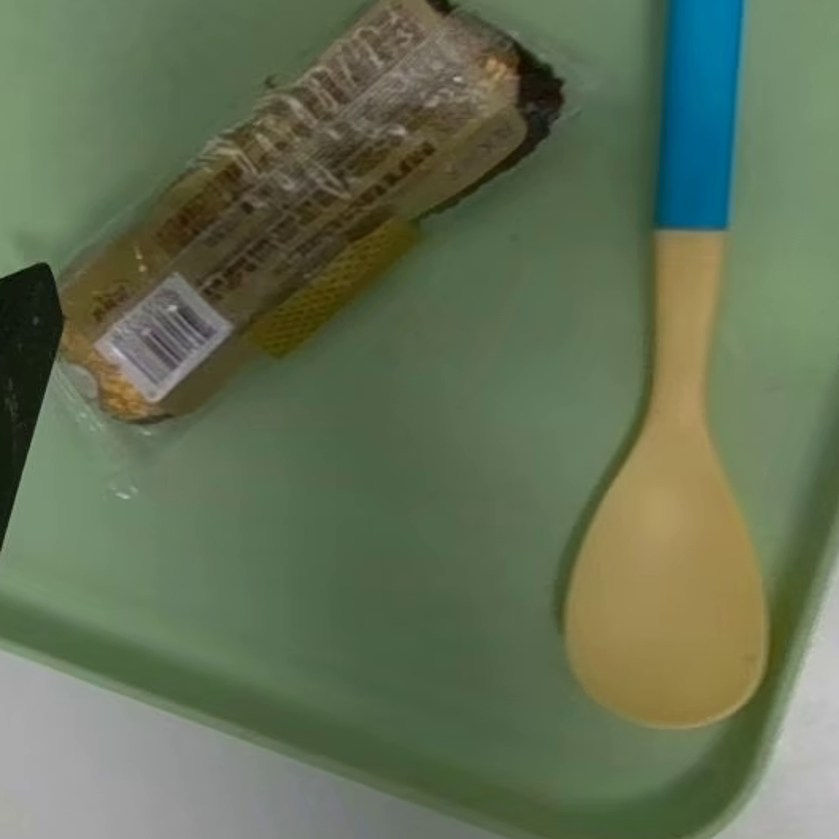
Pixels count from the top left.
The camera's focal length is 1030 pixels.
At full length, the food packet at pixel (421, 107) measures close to 11.5 centimetres.
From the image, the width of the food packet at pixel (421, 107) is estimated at 4.3 centimetres.
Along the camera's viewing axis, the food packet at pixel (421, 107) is 19.8 centimetres out.
